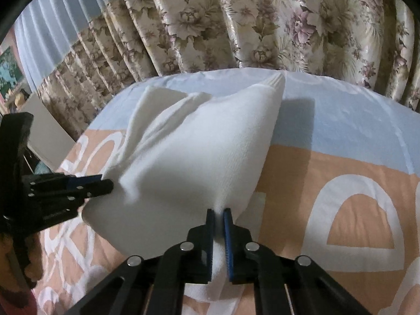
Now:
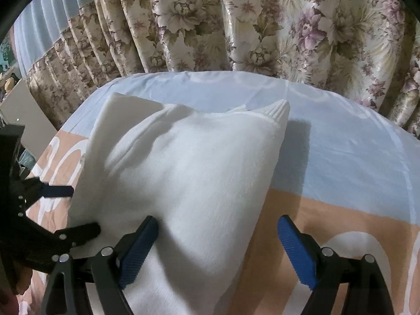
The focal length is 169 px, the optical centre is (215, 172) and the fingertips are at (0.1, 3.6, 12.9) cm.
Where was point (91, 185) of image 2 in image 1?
[133, 155]
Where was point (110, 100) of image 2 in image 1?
[148, 91]
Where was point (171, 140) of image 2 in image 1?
[197, 116]
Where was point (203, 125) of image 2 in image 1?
[221, 103]
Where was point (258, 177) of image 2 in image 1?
[263, 124]
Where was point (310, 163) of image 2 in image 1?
[309, 127]
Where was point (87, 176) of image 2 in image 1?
[129, 150]
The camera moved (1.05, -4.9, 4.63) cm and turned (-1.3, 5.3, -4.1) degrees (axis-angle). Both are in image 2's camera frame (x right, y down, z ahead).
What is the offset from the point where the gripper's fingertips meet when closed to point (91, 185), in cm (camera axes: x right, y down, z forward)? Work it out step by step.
Same point in image 1: (133, 155)
Lens distortion: too large to triangulate
Estimated depth ≈ 13.1 cm
Right of the camera ≈ -12.0 cm
Down from the camera ≈ 1.2 cm
From the fingertips = (right, down, depth) - fingertips = (-12.0, 1.2, 13.1) - (0.1, 3.6, 12.9) = (-12.1, -2.4, 0.2) cm
If I closed now, would that point be between the fingertips? no
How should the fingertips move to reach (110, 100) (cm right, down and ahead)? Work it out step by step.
Same point in image 1: (148, 91)
Lens distortion: too large to triangulate
Estimated depth ≈ 15.1 cm
Right of the camera ≈ -11.9 cm
Down from the camera ≈ -8.1 cm
From the fingertips = (right, down, depth) - fingertips = (-11.9, -8.1, 15.1) - (0.1, 3.6, 12.9) = (-12.0, -11.7, 2.2) cm
If I closed now, would that point be between the fingertips? no
